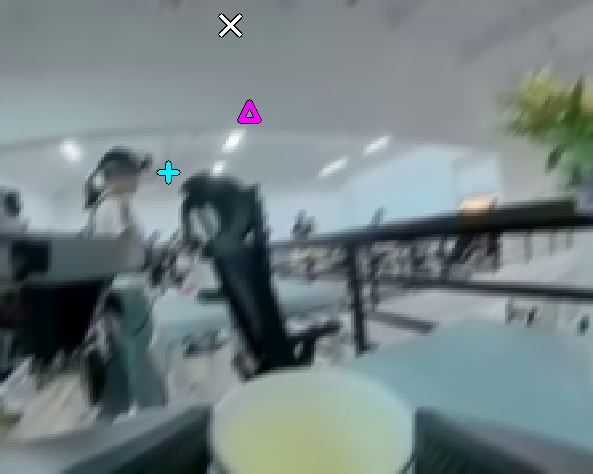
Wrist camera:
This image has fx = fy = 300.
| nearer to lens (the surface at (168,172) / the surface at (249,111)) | the surface at (249,111) |
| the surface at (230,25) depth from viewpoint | 2.75 m |
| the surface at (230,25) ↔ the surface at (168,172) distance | 2.90 m |
